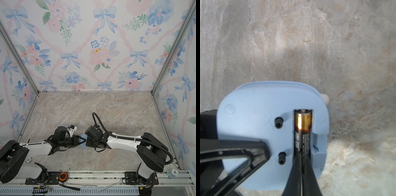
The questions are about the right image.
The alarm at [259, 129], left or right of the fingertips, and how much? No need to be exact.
Left by 0.03 m

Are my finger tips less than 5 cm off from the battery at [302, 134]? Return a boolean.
True

